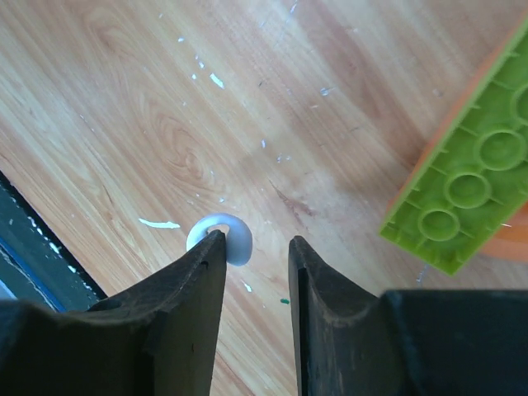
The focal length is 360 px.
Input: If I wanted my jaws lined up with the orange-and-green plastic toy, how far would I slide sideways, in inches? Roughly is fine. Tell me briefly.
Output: 3 inches right, roughly.
